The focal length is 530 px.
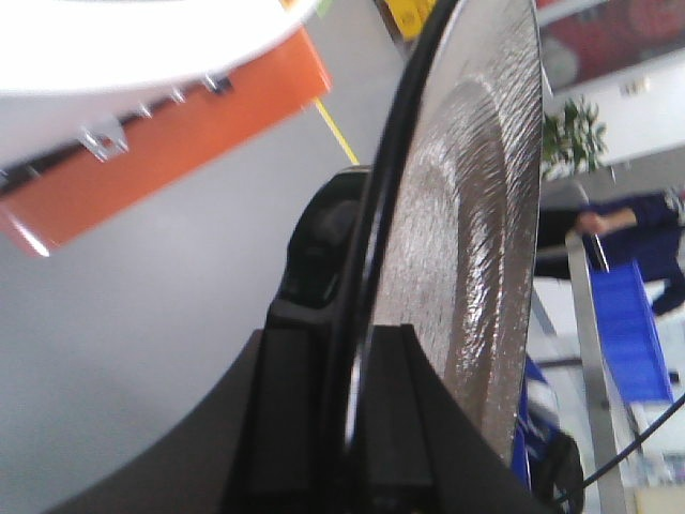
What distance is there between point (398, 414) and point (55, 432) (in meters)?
1.227

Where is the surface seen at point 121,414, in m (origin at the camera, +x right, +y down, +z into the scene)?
(-0.481, 0.418, 1.228)

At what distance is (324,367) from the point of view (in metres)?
0.098

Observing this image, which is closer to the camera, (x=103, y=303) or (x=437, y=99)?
(x=437, y=99)

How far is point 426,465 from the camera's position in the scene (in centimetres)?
7.5

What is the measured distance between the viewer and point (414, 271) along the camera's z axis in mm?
193

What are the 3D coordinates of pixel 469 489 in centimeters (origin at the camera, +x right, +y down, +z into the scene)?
(1.8, 3.4, 7.0)

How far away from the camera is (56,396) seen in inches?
43.78

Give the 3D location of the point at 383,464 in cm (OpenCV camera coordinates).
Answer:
(0.8, 3.2, 7.5)

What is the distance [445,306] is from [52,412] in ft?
3.711

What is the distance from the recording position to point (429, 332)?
8.36 inches

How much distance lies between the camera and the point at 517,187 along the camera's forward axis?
0.238 meters

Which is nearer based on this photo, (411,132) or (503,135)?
(411,132)

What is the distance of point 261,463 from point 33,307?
3.906 feet

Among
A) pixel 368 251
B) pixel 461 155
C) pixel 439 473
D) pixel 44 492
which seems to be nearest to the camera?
pixel 439 473

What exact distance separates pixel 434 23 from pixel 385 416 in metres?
0.083

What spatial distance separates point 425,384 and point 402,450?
0.059 ft

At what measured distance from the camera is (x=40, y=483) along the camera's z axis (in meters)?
1.051

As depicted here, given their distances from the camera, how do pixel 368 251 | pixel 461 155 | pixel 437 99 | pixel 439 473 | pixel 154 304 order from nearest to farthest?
pixel 439 473
pixel 368 251
pixel 437 99
pixel 461 155
pixel 154 304

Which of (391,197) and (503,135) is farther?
(503,135)

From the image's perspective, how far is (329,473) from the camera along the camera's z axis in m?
0.083

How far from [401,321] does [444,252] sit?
4.2 centimetres

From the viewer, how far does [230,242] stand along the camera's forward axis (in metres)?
1.649
